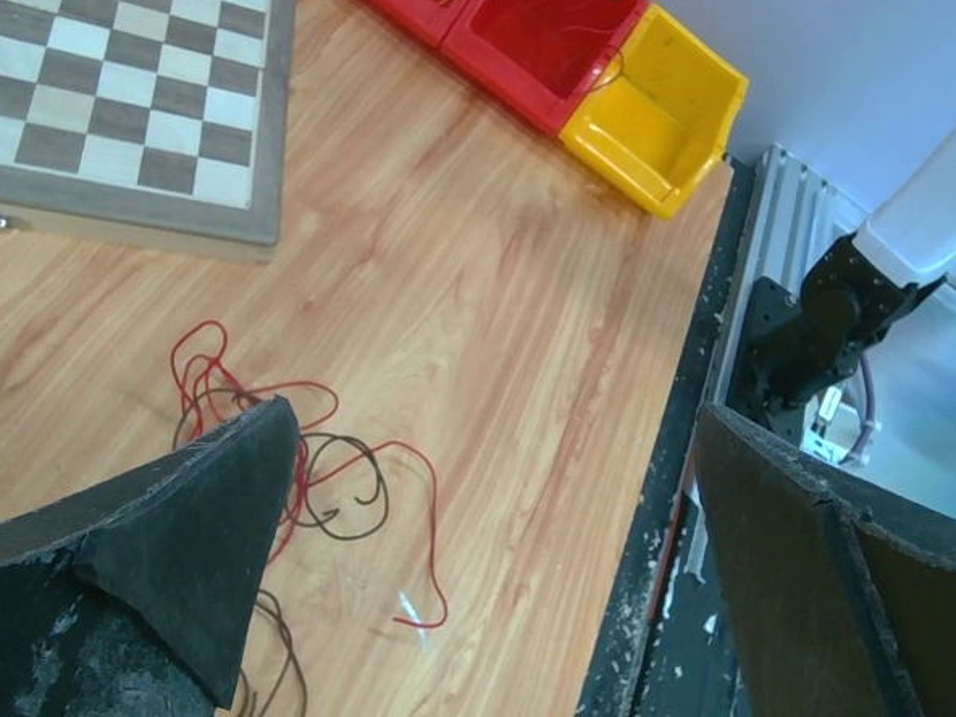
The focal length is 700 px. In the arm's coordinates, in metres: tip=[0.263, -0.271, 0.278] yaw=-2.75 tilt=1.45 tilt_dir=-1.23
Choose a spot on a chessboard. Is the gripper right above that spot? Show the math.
Chessboard: at (46, 78)
Spot straight below the gripper: (298, 616)
Offset right in the image ≈ -0.199 m
Offset up in the image ≈ 0.281 m
Image right, in the arm's axes = (cos(yaw), sin(yaw)) = (cos(-2.75), sin(-2.75)) = (-0.924, -0.382)
Image up, in the arm's axes = (-sin(yaw), cos(yaw)) = (0.382, -0.924)
Move = offset right × image right + offset up × image up = -0.199 × (-0.924, -0.382) + 0.281 × (0.382, -0.924) = (0.291, -0.184) m
New position = tip + move = (0.263, -0.271) + (0.291, -0.184) = (0.554, -0.455) m
Length of the move = √(0.291² + (-0.184)²) = 0.344 m
Lined up (within 0.02 m)? 0.344 ≥ 0.02, so no
